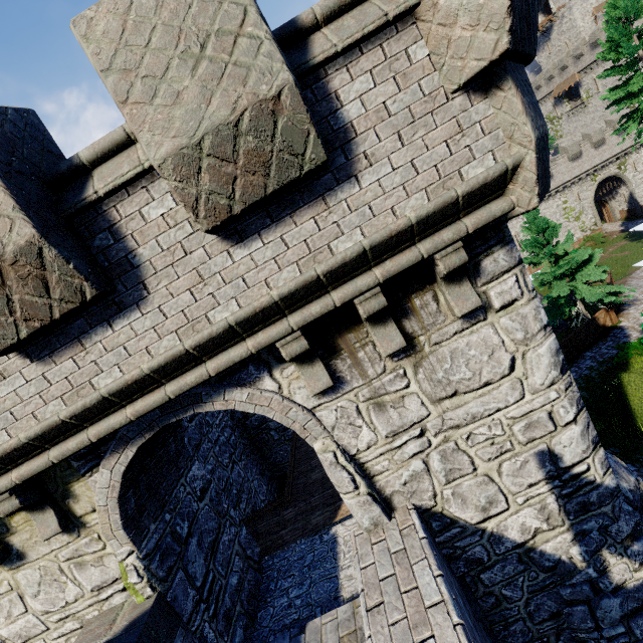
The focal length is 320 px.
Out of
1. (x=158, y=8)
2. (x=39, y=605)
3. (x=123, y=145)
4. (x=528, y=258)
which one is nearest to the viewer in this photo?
(x=158, y=8)

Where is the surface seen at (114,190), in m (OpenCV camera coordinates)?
(-2.00, -1.26, 3.10)

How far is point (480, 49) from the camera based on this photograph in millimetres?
2803

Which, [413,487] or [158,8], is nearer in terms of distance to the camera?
[158,8]

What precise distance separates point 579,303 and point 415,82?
2577 centimetres

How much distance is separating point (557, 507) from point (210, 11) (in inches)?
269

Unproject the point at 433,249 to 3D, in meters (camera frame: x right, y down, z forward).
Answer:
(1.19, -0.77, 3.43)

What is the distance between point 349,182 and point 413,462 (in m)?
3.61

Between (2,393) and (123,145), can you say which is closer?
(123,145)

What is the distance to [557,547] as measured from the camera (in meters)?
4.64

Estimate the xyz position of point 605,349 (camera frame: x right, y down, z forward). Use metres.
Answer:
(17.55, 1.71, 19.88)

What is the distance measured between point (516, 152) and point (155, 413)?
497 centimetres

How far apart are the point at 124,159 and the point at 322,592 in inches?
276

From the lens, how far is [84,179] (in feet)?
10.4

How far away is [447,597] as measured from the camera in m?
3.18

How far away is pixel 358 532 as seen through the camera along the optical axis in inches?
174

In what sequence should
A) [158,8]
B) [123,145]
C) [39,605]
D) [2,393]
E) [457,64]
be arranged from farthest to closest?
[39,605], [2,393], [123,145], [457,64], [158,8]

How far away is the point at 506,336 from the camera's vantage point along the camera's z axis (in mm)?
4047

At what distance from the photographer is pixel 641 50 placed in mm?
20156

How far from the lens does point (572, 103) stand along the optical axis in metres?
55.1

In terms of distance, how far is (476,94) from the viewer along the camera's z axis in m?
3.11

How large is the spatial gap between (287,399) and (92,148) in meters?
3.35

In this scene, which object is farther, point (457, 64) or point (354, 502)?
point (354, 502)
